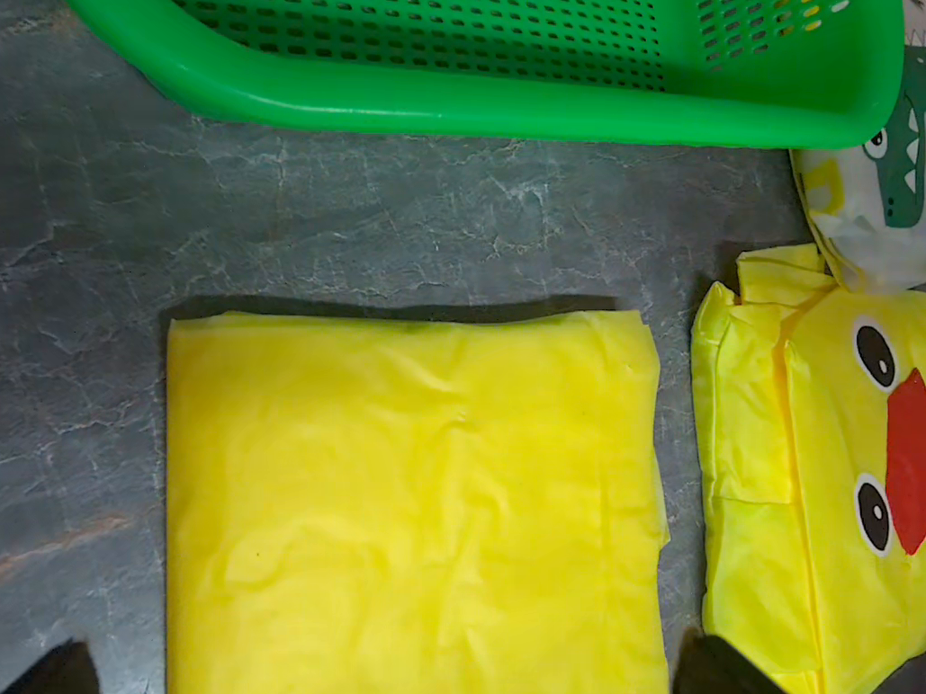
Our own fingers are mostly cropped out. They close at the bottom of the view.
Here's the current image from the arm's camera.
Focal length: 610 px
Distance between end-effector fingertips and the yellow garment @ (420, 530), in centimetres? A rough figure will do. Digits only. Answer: 16
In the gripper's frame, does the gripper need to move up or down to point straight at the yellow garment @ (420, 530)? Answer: down
